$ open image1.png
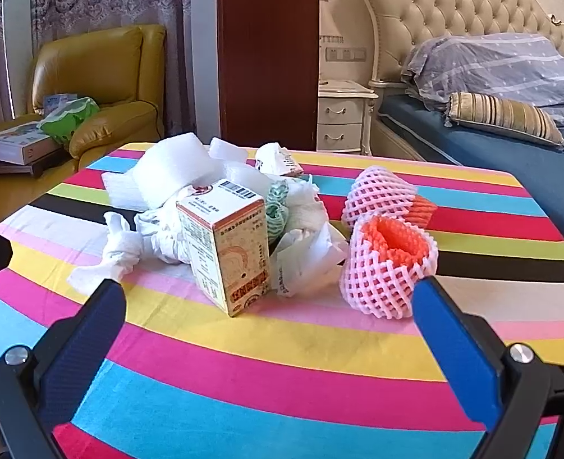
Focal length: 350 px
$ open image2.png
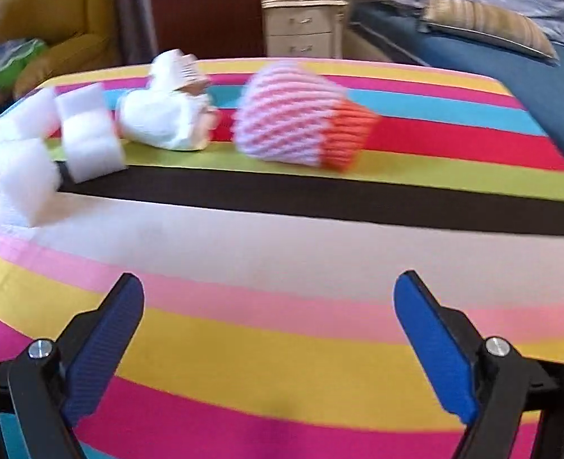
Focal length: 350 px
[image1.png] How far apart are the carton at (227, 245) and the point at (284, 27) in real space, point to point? 29.6 inches
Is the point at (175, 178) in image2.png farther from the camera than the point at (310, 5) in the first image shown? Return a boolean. false
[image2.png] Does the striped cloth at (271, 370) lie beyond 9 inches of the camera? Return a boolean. false
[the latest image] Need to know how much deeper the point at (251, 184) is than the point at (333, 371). 3.9 inches
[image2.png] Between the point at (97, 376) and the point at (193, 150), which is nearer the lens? the point at (97, 376)
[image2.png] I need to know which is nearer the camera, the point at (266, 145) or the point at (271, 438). the point at (271, 438)
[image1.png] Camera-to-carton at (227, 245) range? 10.1 inches
